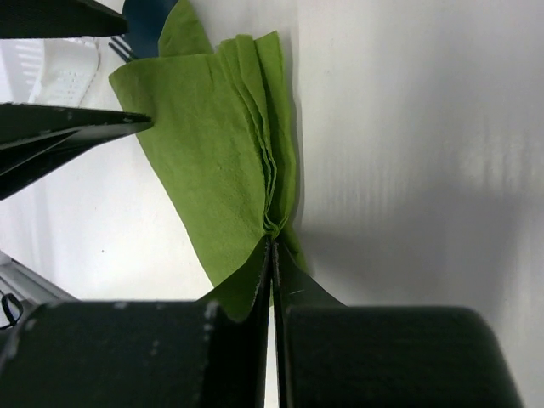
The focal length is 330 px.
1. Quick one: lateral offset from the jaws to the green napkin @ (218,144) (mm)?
27 millimeters left
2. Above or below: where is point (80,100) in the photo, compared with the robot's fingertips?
Above
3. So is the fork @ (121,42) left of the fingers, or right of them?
Left
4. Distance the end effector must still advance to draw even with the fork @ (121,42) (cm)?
About 14.0 centimeters
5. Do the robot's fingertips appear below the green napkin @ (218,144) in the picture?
Yes
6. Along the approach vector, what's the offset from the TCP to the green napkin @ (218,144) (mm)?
About 45 millimeters
